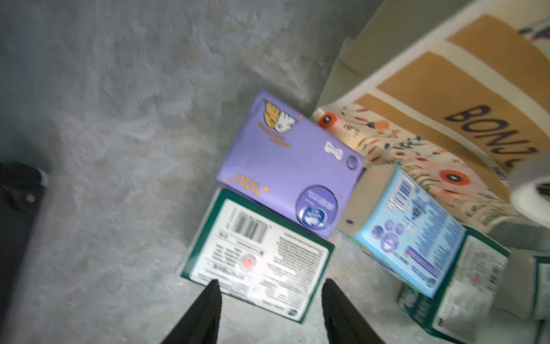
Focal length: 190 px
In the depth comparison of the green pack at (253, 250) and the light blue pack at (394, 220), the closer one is the green pack.
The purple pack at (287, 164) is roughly 9.4 centimetres across.
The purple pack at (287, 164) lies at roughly 19.6 centimetres from the camera.
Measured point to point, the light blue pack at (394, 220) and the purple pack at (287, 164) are 14.1 centimetres apart.
